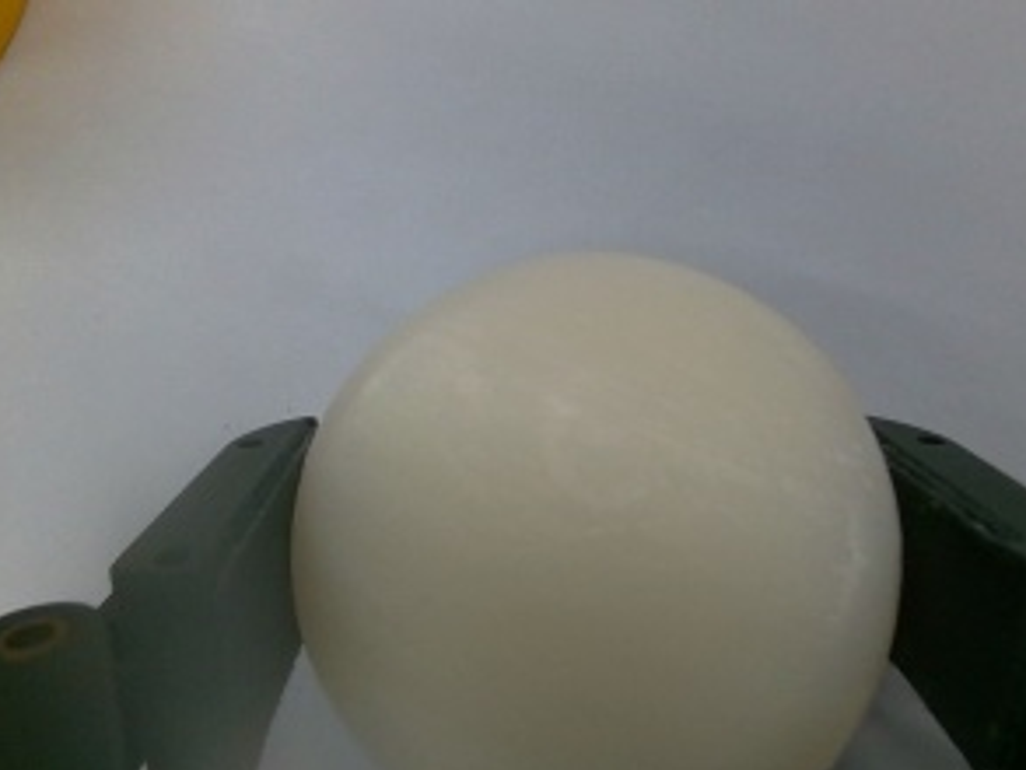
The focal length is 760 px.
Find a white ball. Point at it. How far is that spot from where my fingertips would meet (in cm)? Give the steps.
Where the fingertips would meet: pixel (570, 463), depth ≈ 11.2 cm
White ball: pixel (597, 516), depth ≈ 7.0 cm
Ahead = object depth - fingertip depth = 7.0 - 11.2 = -4.2 cm
Right of the fingertips ≈ -0.1 cm
Down from the fingertips ≈ 0.2 cm
Total distance = sqrt(ahead^2 + right^2 + down^2) = sqrt((-4.2)^2 + (-0.1)^2 + 0.2^2) = 4.2 cm
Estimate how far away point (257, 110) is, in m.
0.142
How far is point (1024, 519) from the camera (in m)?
0.071
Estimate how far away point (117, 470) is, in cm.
12.8
